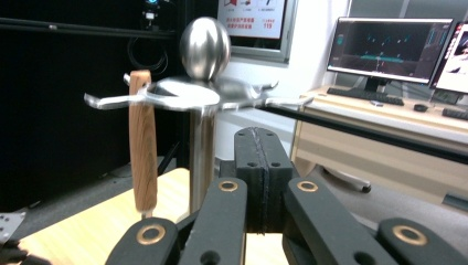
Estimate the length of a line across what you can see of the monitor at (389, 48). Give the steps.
True size ≈ 35.8 cm
Edge pixels: (389, 19), (389, 81)
Size in the image = 81 − 19 = 62 px
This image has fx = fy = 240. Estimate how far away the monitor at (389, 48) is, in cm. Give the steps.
Distance from the camera = focal length × true size ÷ size in the image = 240 × 35.8 ÷ 62 = 138.6 cm
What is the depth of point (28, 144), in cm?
118.6
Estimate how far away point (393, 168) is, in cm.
125.2
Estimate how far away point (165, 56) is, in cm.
153.1
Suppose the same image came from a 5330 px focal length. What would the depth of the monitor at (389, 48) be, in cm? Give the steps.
Distance from the camera = focal length × true size ÷ size in the image = 5330 × 35.8 ÷ 62 = 3077.6 cm
